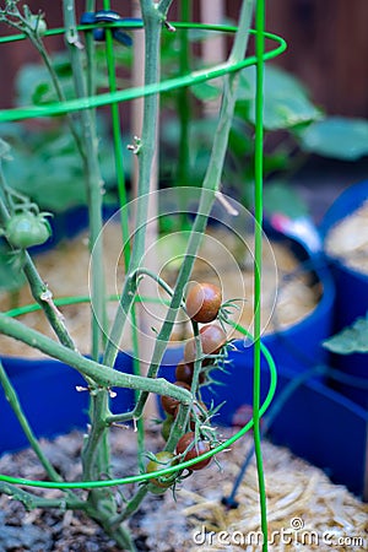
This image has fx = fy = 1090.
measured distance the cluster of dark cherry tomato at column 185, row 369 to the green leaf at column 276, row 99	22.9 inches
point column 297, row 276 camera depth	53.2 inches
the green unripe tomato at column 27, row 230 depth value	25.5 inches
